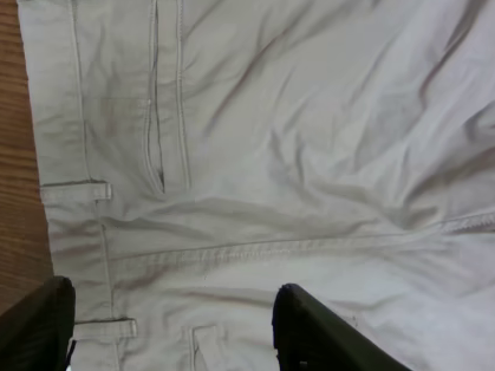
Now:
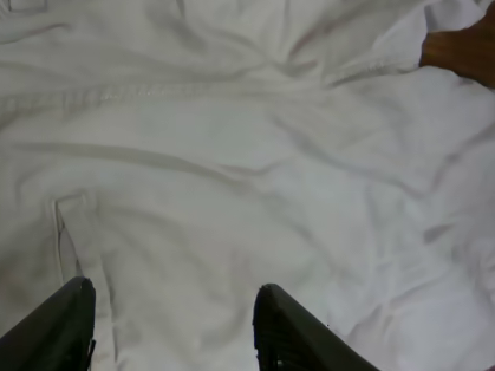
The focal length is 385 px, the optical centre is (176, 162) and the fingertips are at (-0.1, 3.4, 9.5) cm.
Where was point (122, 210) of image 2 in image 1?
[245, 339]
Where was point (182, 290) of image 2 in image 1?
out of view
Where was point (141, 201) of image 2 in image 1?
[261, 333]
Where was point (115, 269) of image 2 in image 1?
out of view
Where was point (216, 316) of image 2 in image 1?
out of view
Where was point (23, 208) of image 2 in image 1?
[168, 333]
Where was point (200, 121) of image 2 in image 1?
[315, 269]
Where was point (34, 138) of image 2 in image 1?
[179, 285]
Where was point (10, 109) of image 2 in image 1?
[161, 262]
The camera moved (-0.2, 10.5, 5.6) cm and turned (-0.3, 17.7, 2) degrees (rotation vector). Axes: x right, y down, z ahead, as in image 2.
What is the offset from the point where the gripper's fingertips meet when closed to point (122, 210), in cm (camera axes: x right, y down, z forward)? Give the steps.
Same point in image 1: (245, 339)
Lens distortion: small
With the camera's turn undone = (245, 339) rotated by (0.3, -17.7, -2) degrees = (131, 334)
Parallax in y = 334 - 210 = 124 px
Pixels from centre = 334 - 162 = 172 px
Depth = (focal length × move down - pixels from centre × move ahead) / parallax = (385 × 10.5 - 172 × 5.6) / 124 = (4042.5 - 963.2) / 124 = 3079.3 / 124 = 24.8 cm
Right of the camera = (x - centre x) × depth / focal length = (122 - 176) × 24.8 / 385 = -3.5 cm
Down from the camera = (y - centre y) × depth / focal length = (210 - 162) × 24.8 / 385 = 3.1 cm
Offset = (right, down, depth) - fingertips = (-3.5, 3.1, 24.8) - (-0.1, 3.4, 9.5) = (-3.4, -0.3, 15.3) cm
Between the fingers? no
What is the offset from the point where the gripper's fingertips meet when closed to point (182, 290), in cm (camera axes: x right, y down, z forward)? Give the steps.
Same point in image 1: out of view, so can't triangulate
Estimated depth ≈ 26.4 cm
Right of the camera = (x - centre x) × depth / focal length = (182 - 176) × 26.4 / 385 = 0.4 cm
Down from the camera = (y - centre y) × depth / focal length = (290 - 162) × 26.4 / 385 = 8.8 cm
Offset = (right, down, depth) - fingertips = (0.4, 8.8, 26.4) - (-0.1, 3.4, 9.5) = (0.5, 5.4, 16.9) cm
Between the fingers? no
